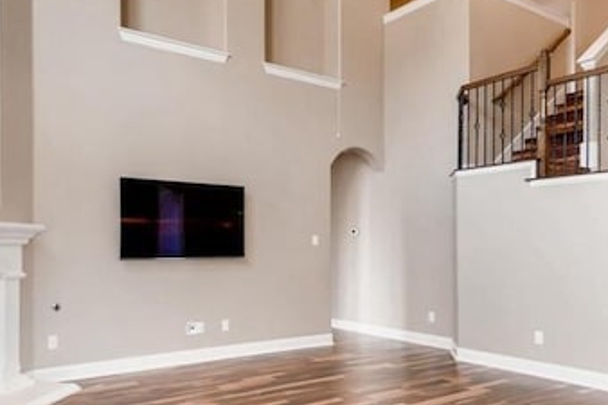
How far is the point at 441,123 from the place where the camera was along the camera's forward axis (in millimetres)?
6864

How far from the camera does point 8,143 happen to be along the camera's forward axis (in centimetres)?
461

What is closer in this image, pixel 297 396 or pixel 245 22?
pixel 297 396

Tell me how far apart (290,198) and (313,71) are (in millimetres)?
1726

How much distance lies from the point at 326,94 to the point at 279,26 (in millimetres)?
997

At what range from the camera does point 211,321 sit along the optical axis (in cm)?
585

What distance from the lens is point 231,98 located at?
6.18 metres

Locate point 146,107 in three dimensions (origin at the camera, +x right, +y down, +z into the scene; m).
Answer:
(-1.54, -0.92, 5.59)

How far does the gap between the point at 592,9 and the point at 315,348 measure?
6.92 metres

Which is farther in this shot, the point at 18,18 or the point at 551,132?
the point at 551,132

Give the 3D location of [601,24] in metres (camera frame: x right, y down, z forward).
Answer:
(4.59, -2.72, 9.16)

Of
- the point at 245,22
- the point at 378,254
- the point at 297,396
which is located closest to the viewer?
the point at 297,396

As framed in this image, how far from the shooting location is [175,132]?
227 inches

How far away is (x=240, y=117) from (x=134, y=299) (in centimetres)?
225

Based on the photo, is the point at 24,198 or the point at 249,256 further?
the point at 249,256

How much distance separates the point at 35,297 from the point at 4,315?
382 mm

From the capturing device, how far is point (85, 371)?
497 centimetres

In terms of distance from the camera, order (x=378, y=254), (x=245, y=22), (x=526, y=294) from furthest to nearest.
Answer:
1. (x=378, y=254)
2. (x=245, y=22)
3. (x=526, y=294)

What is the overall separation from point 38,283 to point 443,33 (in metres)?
5.21

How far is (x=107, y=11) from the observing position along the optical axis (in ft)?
17.6

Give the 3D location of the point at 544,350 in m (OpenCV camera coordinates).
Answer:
(2.19, 1.36, 5.20)

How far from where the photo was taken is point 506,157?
6.74 metres

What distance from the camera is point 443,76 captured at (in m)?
6.90
